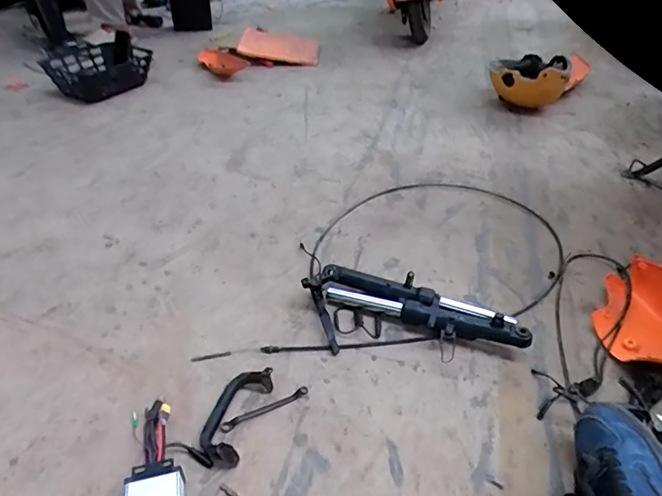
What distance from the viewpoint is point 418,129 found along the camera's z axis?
1.568m

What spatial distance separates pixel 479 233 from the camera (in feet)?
3.616

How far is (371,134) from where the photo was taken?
1.477 meters

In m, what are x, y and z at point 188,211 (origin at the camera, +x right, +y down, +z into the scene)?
(-0.328, -0.083, 1.123)

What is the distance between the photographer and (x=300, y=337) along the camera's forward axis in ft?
2.803

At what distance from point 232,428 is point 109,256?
508 mm

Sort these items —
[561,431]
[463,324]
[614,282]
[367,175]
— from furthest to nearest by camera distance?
1. [367,175]
2. [614,282]
3. [463,324]
4. [561,431]

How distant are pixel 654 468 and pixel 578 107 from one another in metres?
1.373

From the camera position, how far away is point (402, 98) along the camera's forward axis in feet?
5.676

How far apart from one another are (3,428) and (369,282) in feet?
2.015

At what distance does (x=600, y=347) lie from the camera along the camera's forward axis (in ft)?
2.789

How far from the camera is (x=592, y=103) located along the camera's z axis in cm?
165.5

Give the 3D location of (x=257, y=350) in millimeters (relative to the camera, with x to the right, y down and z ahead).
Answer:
(-124, 174, 826)

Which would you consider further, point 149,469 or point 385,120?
point 385,120

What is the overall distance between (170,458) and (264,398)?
0.522ft

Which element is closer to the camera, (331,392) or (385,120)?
(331,392)

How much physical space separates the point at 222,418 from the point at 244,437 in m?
0.044

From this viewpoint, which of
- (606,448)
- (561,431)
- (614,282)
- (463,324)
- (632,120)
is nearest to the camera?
(606,448)

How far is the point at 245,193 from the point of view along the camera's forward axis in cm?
121.3

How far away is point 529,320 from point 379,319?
10.89 inches

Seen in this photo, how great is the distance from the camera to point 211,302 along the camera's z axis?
3.074 feet

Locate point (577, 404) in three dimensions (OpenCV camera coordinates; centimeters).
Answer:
(36.6, 23.3, 72.6)
